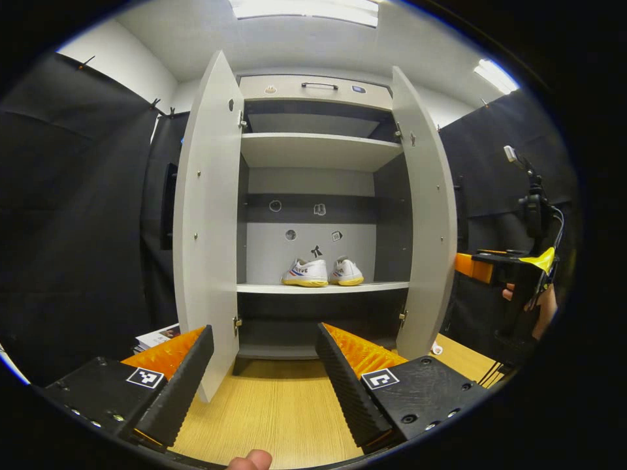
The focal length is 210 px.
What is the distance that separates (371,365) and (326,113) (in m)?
0.846

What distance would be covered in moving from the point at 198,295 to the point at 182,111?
153.9 cm

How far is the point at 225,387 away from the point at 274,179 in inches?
33.70

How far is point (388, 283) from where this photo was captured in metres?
0.604

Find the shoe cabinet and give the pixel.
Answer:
[313,150]

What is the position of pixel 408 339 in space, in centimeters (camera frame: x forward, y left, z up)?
(49.3, -29.5, -33.6)

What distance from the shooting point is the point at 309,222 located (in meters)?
0.813

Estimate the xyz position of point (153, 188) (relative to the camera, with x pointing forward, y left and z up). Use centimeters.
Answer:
(90.5, 89.6, 31.6)

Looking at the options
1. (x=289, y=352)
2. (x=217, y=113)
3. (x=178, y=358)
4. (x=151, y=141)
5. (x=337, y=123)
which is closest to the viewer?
(x=178, y=358)

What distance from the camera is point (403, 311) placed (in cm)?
56.6

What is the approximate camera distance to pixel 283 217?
2.628 ft

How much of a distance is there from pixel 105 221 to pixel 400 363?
1108 millimetres

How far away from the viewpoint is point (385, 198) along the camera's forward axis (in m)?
0.756

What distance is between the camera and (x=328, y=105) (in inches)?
24.75

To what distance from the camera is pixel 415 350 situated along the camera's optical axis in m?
0.444

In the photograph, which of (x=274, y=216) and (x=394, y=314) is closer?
(x=394, y=314)

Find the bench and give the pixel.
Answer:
(273, 405)

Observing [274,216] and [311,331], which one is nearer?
[311,331]

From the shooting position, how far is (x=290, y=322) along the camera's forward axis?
727 mm
